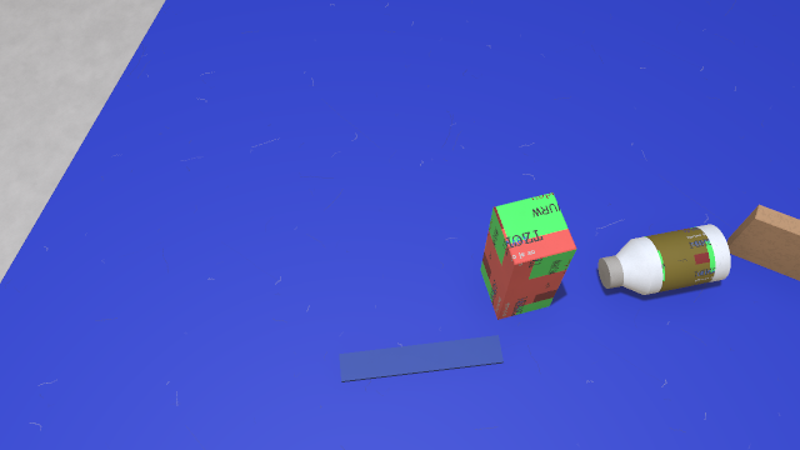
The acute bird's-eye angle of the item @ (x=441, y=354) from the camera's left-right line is 7 deg.
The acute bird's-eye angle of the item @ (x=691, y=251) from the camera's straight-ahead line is 81 deg.
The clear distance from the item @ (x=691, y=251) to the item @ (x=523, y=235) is 0.054 metres.
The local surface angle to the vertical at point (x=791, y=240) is 1 deg.
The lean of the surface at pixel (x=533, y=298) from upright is 0 deg.
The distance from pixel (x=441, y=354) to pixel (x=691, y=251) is 0.251 metres.
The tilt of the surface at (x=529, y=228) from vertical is 90 deg.
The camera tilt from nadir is 27 deg.
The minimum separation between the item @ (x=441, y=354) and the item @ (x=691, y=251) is 0.113 metres.
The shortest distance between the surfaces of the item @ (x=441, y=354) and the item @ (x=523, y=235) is 0.017 metres.
